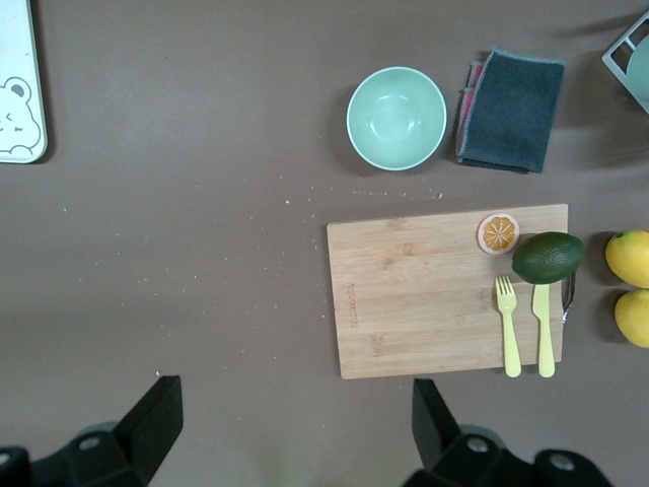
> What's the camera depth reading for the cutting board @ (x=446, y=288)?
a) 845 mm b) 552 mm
b) 552 mm
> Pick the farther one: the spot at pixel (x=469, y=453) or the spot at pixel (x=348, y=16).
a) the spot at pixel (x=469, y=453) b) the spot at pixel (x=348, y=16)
b) the spot at pixel (x=348, y=16)
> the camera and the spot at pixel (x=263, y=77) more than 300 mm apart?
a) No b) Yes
b) Yes
